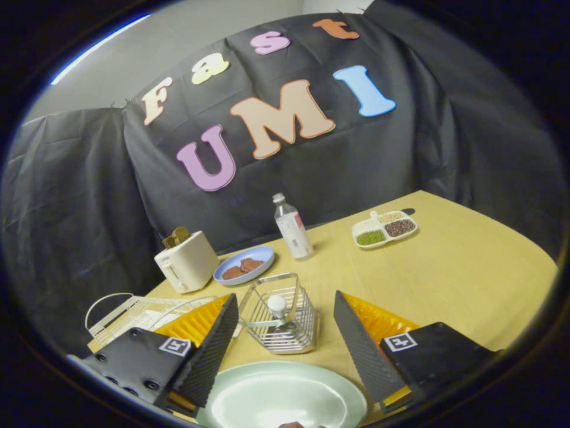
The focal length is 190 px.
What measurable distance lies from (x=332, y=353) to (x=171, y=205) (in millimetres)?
1028

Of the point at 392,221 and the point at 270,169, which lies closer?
the point at 392,221

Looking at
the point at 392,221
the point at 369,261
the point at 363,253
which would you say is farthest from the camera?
the point at 392,221

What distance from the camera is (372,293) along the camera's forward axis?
10.29 inches

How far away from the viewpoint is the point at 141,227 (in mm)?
867

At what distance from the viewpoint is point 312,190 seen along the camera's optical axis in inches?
30.73

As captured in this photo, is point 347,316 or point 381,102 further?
point 381,102

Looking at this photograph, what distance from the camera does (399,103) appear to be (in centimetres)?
53.7

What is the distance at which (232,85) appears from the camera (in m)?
0.695

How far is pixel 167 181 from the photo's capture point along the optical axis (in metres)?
0.882

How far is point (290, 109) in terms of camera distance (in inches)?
27.19

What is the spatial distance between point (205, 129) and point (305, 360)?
982mm

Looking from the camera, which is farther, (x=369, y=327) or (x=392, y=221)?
(x=392, y=221)

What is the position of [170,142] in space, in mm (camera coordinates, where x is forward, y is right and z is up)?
(823, -600, 435)

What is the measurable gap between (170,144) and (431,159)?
3.937 ft

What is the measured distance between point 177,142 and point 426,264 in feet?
3.595

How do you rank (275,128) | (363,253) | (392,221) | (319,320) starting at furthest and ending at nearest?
1. (275,128)
2. (392,221)
3. (363,253)
4. (319,320)

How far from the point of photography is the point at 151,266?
837mm

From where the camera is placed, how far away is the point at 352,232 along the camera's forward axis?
1.607 ft

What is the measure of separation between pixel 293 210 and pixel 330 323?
31.0 cm

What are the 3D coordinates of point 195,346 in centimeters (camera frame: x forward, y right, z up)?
(6.4, -4.4, -7.3)

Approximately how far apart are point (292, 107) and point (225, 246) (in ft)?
2.668

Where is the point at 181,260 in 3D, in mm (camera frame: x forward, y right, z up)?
(507, -310, -156)
